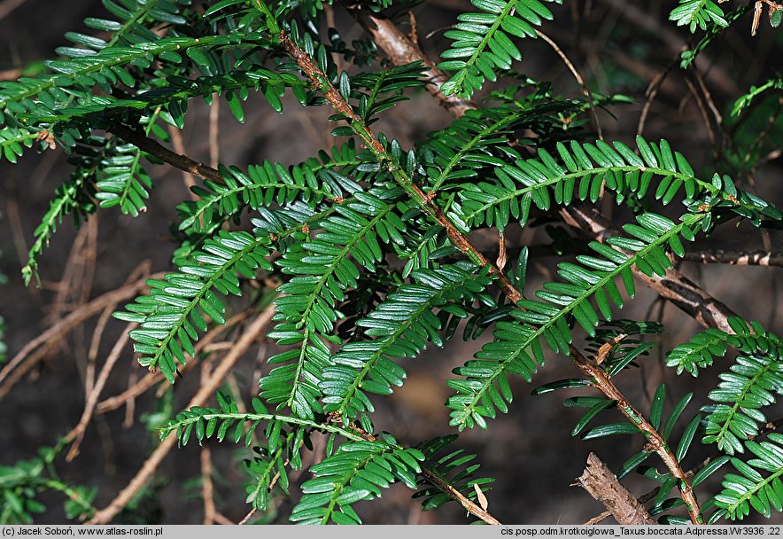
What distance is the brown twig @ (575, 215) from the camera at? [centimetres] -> Roughly 25.0cm from the viewpoint.
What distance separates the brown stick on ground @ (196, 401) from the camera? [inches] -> Looks like 12.7in.
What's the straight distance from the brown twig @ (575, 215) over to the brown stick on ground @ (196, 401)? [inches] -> 5.8in
